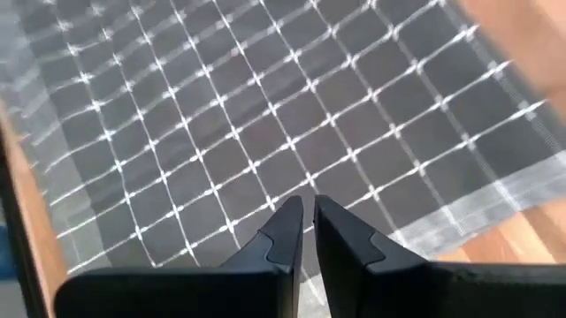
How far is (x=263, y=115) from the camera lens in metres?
0.23

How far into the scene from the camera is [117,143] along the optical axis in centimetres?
25.4

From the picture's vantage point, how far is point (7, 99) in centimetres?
28.8

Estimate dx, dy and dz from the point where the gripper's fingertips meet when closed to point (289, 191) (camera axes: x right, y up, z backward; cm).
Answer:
(-0.6, -0.5, -10.7)

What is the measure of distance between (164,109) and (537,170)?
11.11 inches

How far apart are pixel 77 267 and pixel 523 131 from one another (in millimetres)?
361

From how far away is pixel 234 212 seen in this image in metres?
0.22

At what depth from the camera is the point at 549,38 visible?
197mm

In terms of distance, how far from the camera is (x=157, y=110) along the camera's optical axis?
0.25m

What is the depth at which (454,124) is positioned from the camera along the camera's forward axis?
20.0 centimetres

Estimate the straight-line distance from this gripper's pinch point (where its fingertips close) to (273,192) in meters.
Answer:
0.11

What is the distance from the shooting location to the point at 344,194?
0.681 feet

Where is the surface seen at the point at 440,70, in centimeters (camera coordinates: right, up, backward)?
(11.5, 6.6, -20.8)

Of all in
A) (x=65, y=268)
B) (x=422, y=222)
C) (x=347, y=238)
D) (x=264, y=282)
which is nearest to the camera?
(x=264, y=282)

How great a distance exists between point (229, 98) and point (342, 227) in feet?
0.61

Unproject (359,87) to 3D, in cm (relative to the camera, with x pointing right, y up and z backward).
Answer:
(5.8, 5.5, -21.7)

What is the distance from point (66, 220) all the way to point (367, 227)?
280 millimetres

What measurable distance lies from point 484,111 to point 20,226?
1.306ft

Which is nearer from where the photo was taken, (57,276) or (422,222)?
(422,222)

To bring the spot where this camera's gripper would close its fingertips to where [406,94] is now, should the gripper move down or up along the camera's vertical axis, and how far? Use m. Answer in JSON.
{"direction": "up", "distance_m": 0.066}

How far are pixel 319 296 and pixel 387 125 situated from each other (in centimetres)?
13.2

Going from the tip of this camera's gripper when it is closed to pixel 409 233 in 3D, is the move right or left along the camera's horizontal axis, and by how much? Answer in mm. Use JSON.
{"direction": "right", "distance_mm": 76}

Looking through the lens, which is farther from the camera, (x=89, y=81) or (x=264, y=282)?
(x=89, y=81)

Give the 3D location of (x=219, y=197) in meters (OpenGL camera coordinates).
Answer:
(-0.051, -0.030, -0.227)

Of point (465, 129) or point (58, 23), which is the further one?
point (58, 23)

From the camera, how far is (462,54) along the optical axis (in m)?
0.21

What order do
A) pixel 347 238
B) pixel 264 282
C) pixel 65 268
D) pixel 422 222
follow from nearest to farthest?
pixel 264 282
pixel 347 238
pixel 422 222
pixel 65 268
